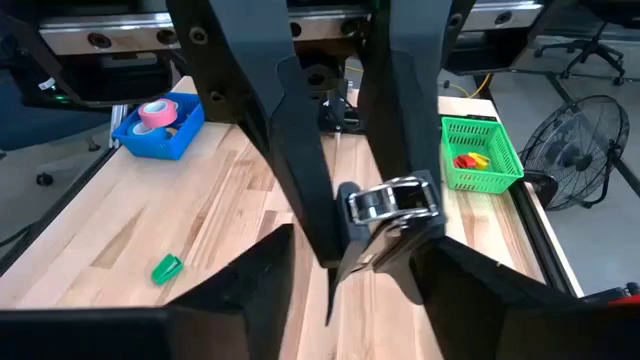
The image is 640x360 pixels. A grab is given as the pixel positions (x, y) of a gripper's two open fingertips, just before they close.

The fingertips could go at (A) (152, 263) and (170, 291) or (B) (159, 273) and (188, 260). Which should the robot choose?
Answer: A

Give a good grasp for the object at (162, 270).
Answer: [[145, 287], [187, 255]]

